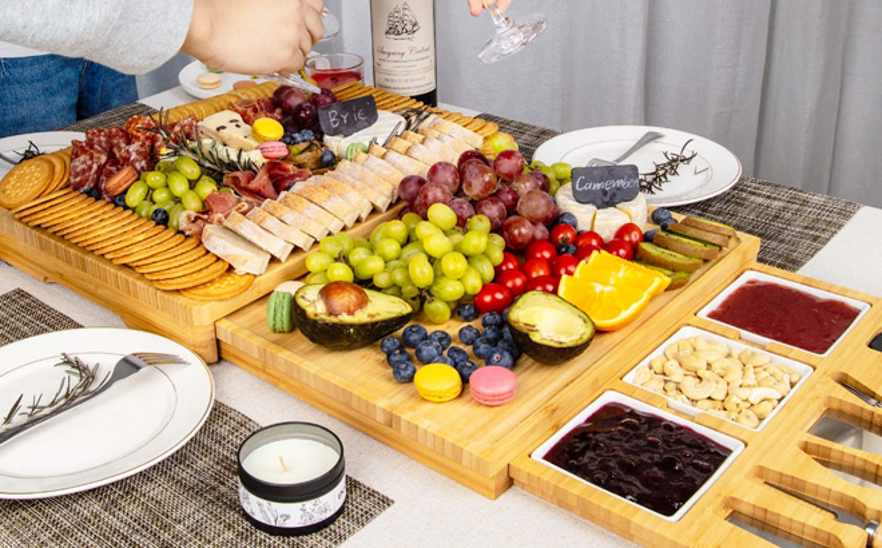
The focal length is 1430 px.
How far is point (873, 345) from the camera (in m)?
1.09
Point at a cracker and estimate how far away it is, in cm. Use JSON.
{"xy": [194, 277], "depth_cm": 112.5}
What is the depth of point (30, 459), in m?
0.99
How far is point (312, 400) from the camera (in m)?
1.07
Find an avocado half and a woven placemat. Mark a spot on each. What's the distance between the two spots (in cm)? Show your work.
Avocado half: at (348, 314), depth ≈ 105.1 cm
Woven placemat: at (746, 207), depth ≈ 134.6 cm
Gap across the image ≈ 36.8 cm
Depth gap = 134.6 - 105.1 = 29.5 cm
Straight-line distance = √(gap across the image² + depth gap²) = √(36.8² + 29.5²) = 47.2 cm
